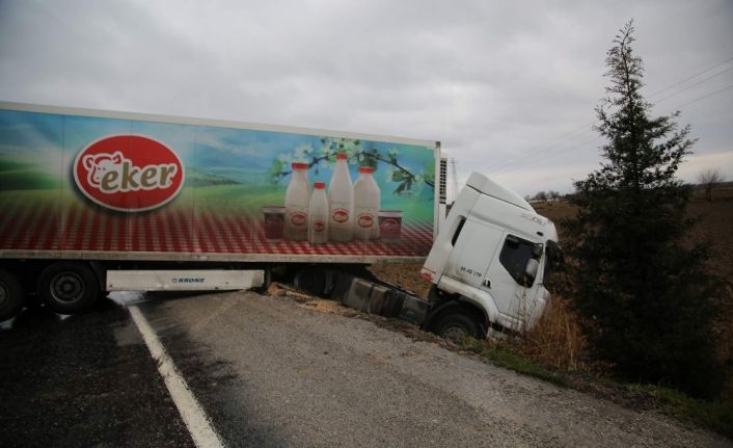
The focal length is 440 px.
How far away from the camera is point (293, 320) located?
617 cm

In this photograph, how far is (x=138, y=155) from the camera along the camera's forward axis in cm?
734

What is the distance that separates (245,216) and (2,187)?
3690 millimetres

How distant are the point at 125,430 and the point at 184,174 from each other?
5186 millimetres

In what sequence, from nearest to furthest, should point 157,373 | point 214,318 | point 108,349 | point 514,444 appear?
point 514,444, point 157,373, point 108,349, point 214,318

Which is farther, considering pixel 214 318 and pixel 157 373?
pixel 214 318

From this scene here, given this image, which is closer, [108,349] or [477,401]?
[477,401]

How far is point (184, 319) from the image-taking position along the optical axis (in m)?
6.54

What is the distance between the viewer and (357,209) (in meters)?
8.32

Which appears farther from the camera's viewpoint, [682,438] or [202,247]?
[202,247]

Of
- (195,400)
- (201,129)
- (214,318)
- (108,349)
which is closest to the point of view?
(195,400)

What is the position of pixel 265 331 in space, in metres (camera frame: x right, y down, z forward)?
(-1.31, 1.39, 5.67)

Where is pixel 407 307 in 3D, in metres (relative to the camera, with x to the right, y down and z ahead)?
(0.70, 1.41, 7.45)

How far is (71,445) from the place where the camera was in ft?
9.75

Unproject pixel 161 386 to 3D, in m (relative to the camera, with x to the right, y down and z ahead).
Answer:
(-1.85, 1.46, 3.95)

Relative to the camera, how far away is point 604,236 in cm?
552

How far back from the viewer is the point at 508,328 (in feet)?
22.9

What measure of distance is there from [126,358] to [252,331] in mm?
1451

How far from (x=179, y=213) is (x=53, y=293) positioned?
7.88ft

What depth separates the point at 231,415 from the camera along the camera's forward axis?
3338 mm

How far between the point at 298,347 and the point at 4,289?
5.47 meters

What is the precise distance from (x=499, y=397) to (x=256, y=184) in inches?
221

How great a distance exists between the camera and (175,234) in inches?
298
